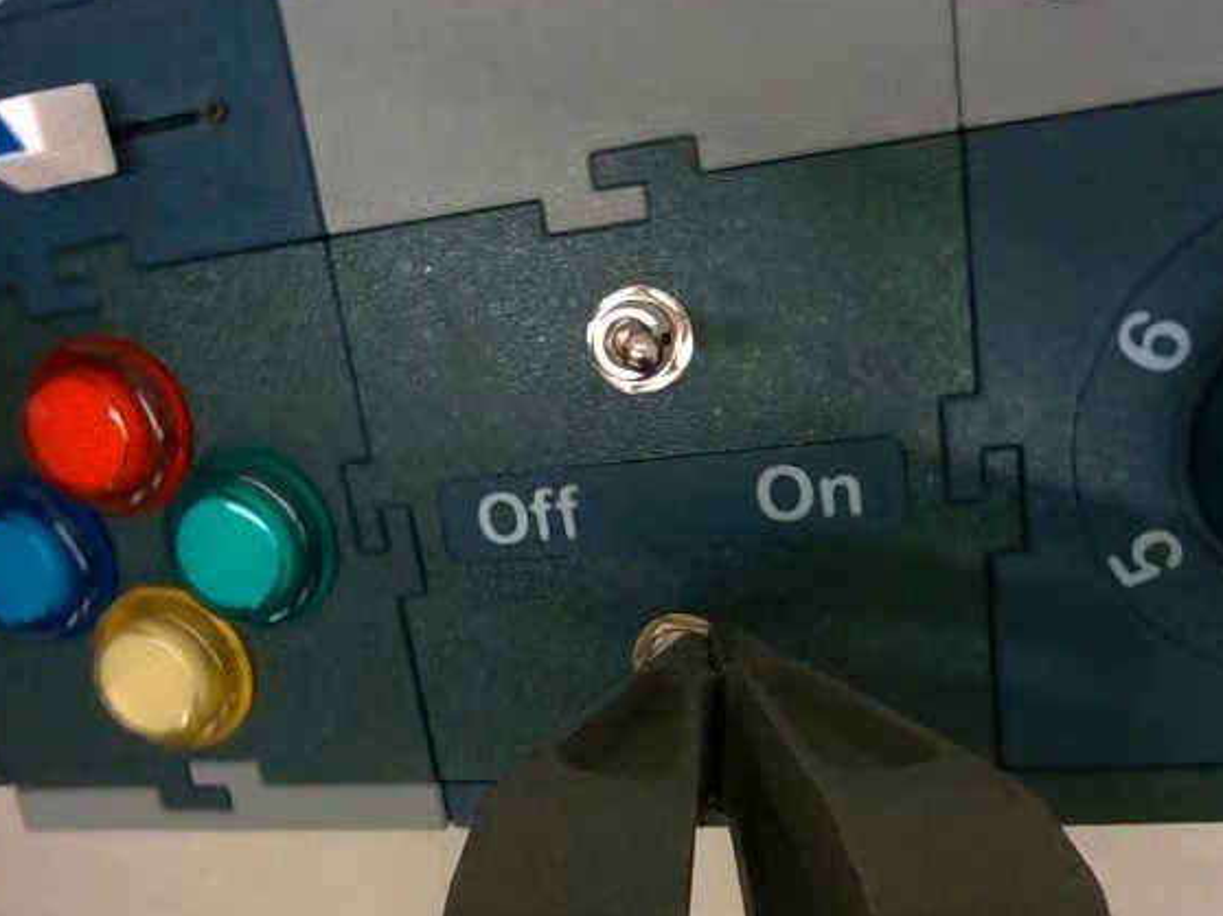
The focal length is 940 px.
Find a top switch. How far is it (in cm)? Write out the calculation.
Pixel: (38, 143)
Edge pixels: (27, 95), (48, 189)
Size in the image = √((48 − 27)² + (189 − 95)²) = 96 px
Actual size ≈ 1.5 cm
Depth = focal length × actual size / size in the image = 940 × 1.5 / 96 = 14.7 cm
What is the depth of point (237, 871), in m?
0.205
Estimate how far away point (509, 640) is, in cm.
16.3
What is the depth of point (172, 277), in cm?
15.8
